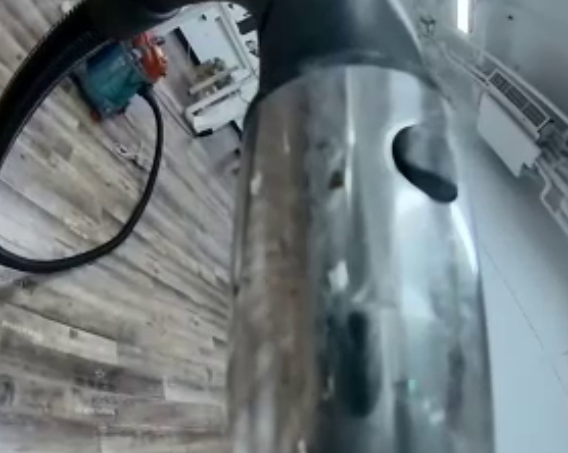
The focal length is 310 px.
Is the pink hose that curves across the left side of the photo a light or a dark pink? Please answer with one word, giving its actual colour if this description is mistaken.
Black
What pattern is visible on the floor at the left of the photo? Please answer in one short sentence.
The floor has a wood-grain plank pattern in brown and grey tones.
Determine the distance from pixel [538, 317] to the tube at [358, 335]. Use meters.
My estimate is 3.01 m.
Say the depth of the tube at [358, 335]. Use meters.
0.05 m from the camera.
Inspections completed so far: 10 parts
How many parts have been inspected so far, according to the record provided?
10 parts
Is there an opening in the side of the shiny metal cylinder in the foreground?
Yes, there is.
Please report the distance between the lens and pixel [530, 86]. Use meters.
The camera is 2.18 m from pixel [530, 86].
